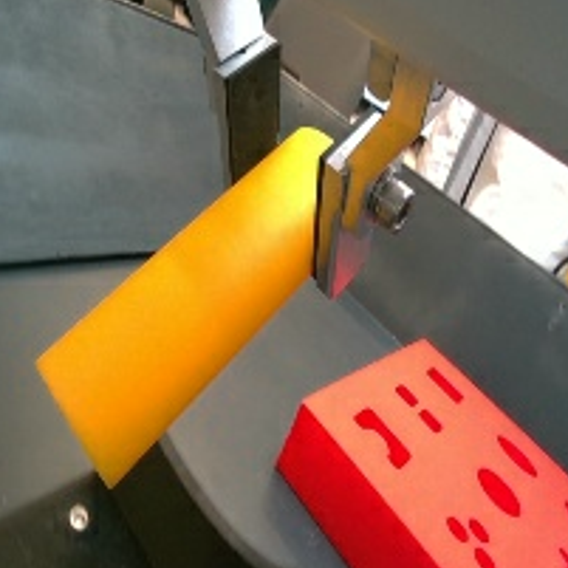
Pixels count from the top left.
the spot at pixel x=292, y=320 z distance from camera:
49.1 cm
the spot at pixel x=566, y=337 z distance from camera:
49.0 cm
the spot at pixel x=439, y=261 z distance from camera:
56.3 cm
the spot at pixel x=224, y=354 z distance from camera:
12.1 cm
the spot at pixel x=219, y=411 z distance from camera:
33.8 cm
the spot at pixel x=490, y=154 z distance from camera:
58.8 cm
